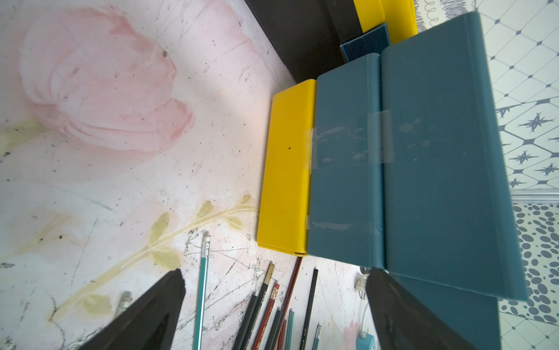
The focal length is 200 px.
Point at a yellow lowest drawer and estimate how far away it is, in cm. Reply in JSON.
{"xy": [287, 169], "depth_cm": 24.2}
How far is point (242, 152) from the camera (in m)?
0.254
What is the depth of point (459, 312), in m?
0.128
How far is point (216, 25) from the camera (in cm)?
23.8
